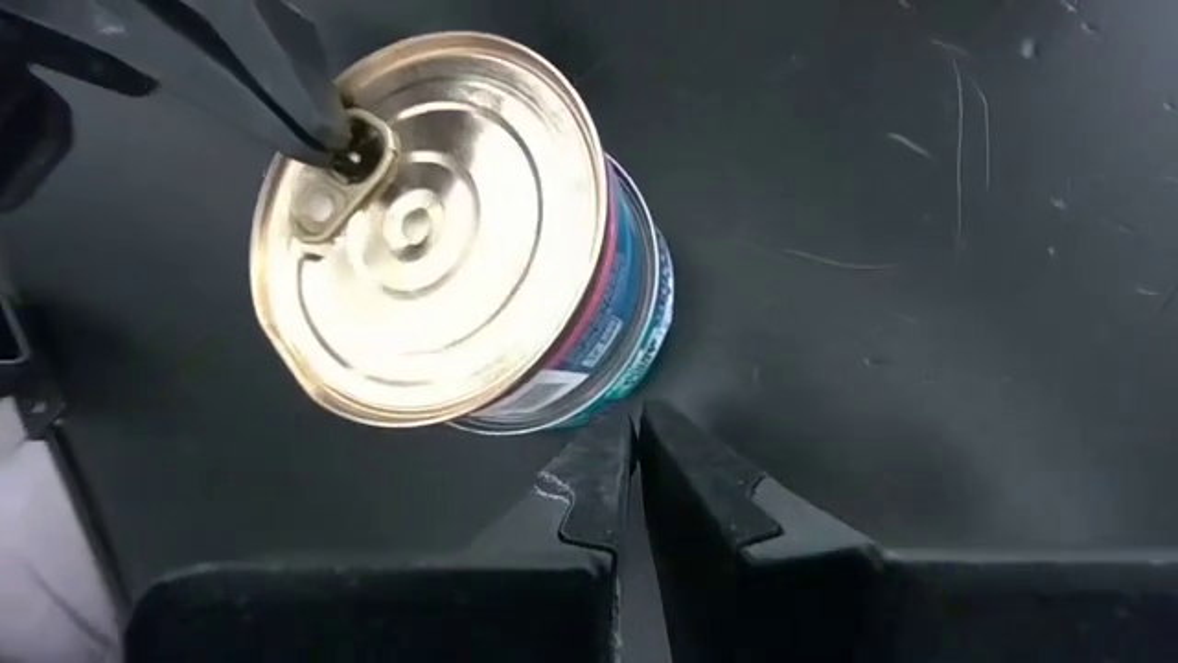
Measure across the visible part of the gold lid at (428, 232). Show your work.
Actual size ~ 8.3 cm
Edge pixels: (306, 390), (555, 71)
Size in the image = sqrt((555 - 306)**2 + (390 - 71)**2) = 405 px
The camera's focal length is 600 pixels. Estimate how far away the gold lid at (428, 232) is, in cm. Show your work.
Depth = focal length * actual size / size in the image = 600 * 8.3 / 405 = 12.3 cm
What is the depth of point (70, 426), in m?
0.251
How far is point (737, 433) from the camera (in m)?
0.173
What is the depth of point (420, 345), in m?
0.122
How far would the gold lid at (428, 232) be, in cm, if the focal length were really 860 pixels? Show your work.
Depth = focal length * actual size / size in the image = 860 * 8.3 / 405 = 17.6 cm
